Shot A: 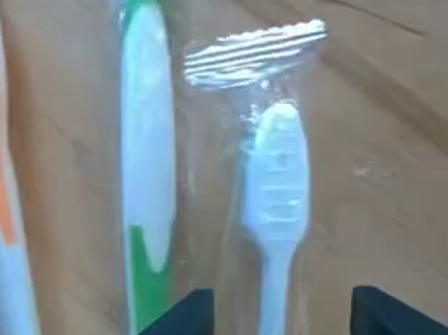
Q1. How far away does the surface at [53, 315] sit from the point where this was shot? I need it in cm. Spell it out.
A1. sixteen centimetres

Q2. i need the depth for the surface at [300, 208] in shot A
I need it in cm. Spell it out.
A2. twelve centimetres

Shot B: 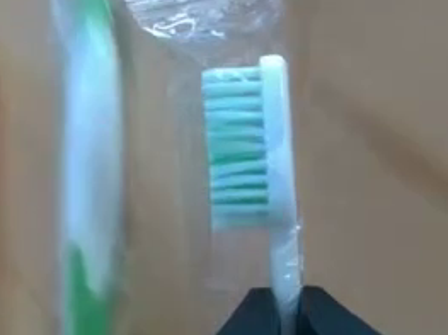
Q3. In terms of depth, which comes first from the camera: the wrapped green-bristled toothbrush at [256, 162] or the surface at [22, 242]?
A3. the wrapped green-bristled toothbrush at [256, 162]

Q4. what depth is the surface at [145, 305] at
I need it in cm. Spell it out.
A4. thirteen centimetres

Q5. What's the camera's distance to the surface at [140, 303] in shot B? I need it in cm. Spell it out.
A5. thirteen centimetres

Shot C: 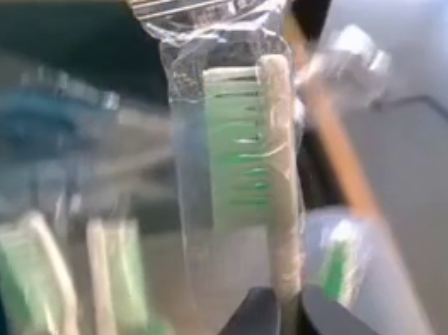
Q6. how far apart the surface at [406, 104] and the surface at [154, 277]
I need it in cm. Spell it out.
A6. one hundred fifty-nine centimetres

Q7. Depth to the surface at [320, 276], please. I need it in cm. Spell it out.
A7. nineteen centimetres

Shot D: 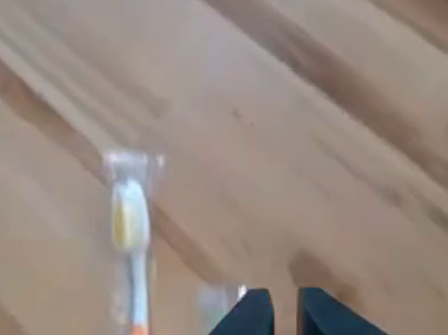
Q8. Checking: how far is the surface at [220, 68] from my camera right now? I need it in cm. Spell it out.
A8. twenty-six centimetres

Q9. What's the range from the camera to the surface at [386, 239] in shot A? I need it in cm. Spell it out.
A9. twelve centimetres

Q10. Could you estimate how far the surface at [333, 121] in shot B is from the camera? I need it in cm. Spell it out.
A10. twelve centimetres

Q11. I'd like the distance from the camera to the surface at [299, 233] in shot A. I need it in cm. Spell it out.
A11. twelve centimetres

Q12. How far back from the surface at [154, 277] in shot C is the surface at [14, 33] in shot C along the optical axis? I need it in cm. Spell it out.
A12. eleven centimetres

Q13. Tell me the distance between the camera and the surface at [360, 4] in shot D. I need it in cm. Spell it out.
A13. twenty-five centimetres

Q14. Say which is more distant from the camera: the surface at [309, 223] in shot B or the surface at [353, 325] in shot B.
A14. the surface at [309, 223] in shot B

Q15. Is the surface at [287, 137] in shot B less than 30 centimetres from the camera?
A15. yep

